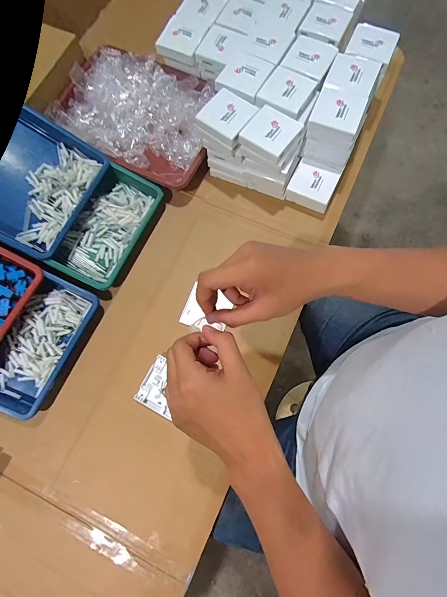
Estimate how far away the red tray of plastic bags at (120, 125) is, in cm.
66.0
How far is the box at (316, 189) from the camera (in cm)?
61.0
